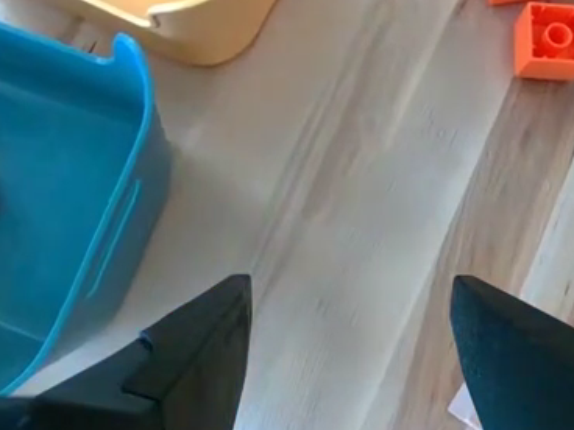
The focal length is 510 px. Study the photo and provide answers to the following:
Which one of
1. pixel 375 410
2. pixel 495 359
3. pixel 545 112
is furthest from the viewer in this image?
pixel 545 112

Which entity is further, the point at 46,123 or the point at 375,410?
the point at 46,123

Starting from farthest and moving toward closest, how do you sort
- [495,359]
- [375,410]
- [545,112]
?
[545,112]
[375,410]
[495,359]

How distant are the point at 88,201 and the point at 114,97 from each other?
0.176 ft

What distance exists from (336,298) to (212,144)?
0.10 metres

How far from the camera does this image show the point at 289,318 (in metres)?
0.24

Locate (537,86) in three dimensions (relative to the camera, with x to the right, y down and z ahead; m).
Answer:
(0.134, -0.069, 0.261)

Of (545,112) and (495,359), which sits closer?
(495,359)

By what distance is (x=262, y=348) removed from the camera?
9.58 inches

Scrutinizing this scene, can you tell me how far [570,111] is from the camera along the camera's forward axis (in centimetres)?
25.7

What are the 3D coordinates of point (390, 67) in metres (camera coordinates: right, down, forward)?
(0.056, -0.079, 0.267)

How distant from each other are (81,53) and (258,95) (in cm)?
8.7

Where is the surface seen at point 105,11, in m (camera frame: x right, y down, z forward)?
(-0.080, -0.090, 0.226)

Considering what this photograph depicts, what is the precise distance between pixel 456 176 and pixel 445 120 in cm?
3.1

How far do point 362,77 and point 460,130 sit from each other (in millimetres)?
59

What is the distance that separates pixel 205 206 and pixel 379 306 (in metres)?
0.10

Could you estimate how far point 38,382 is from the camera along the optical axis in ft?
0.81

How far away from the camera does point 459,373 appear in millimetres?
236

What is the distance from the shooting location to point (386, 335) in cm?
24.1

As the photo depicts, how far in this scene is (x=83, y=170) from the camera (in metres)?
0.26

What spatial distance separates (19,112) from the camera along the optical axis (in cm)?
26.9

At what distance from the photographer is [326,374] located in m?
0.24
